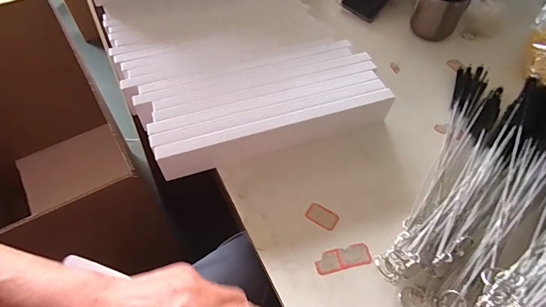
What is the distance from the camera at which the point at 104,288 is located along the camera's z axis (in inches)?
10.56

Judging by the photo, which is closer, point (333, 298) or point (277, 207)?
point (333, 298)

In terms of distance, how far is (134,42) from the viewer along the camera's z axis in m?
0.513

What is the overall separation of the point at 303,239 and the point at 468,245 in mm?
176

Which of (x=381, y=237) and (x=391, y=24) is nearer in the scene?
(x=381, y=237)

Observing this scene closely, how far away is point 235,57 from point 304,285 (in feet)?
1.034

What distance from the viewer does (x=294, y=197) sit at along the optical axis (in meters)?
0.418

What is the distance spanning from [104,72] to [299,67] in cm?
149.3

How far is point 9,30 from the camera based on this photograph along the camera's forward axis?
0.835 m

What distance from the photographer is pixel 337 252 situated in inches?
14.98

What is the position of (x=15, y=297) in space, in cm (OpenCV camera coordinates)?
(-18.7, 10.4, 24.7)

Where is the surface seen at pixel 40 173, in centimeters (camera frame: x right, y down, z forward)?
(-74.6, 6.4, 109.7)

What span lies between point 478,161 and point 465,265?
13.9 centimetres

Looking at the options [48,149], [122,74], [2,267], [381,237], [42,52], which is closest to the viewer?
[2,267]

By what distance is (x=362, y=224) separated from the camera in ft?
1.309

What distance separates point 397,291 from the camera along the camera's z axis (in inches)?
14.00

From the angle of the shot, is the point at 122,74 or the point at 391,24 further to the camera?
the point at 391,24

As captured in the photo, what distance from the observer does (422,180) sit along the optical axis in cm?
43.0

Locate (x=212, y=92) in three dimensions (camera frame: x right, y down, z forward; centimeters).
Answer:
(-7.9, -8.0, 44.6)

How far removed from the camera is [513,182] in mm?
394

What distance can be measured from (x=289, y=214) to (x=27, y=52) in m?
0.903

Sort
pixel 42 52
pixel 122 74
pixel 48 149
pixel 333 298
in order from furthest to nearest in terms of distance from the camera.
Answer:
pixel 48 149 → pixel 42 52 → pixel 122 74 → pixel 333 298

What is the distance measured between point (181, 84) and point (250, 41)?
131 millimetres
